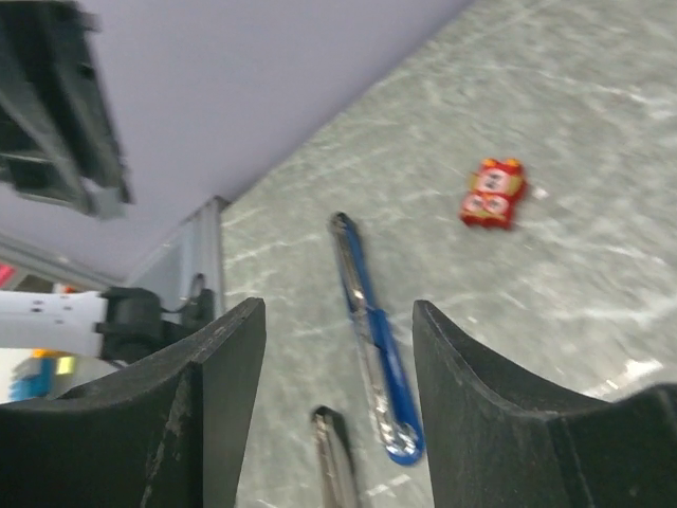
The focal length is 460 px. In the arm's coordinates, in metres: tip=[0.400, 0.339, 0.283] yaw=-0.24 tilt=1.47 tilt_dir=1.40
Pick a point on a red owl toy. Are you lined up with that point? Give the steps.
Red owl toy: pixel (496, 180)
Where the gripper would land, going straight down: (563, 442)
Offset right in the image ~ -0.001 m
Offset up in the image ~ 0.238 m
Image right, in the arm's axes = (cos(yaw), sin(yaw)) = (cos(-0.24), sin(-0.24)) = (0.971, -0.238)
Image up, in the arm's axes = (-sin(yaw), cos(yaw)) = (0.238, 0.971)
Move = offset right * image right + offset up * image up = -0.001 * (0.971, -0.238) + 0.238 * (0.238, 0.971) = (0.056, 0.231) m
New position = tip + move = (0.400, 0.339) + (0.056, 0.231) = (0.456, 0.570) m
Distance to move = sqrt(0.056**2 + 0.231**2) = 0.238 m
Lined up (within 0.02 m)? 0.238 >= 0.02, so no
